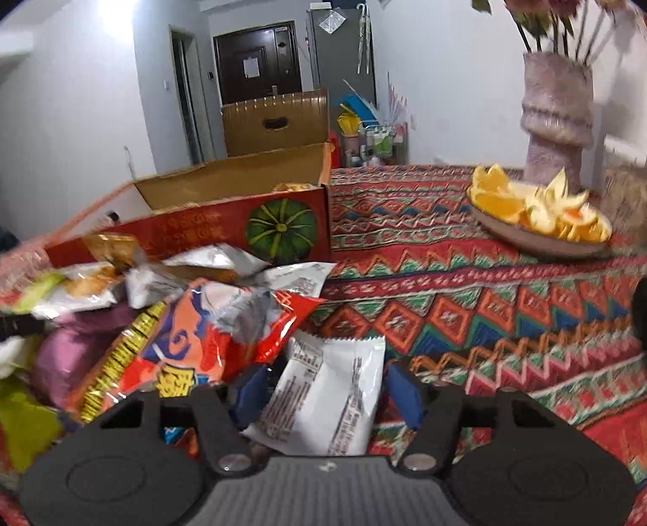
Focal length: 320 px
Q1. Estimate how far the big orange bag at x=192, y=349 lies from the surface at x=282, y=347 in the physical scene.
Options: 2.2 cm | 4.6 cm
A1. 4.6 cm

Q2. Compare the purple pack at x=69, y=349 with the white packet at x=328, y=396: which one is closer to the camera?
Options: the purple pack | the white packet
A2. the white packet

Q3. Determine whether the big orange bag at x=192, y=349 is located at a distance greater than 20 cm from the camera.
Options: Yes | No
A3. No

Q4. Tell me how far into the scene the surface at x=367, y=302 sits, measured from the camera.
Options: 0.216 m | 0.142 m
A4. 0.216 m

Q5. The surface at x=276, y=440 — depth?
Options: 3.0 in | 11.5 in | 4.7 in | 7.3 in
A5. 4.7 in

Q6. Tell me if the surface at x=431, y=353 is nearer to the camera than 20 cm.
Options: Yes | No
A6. Yes

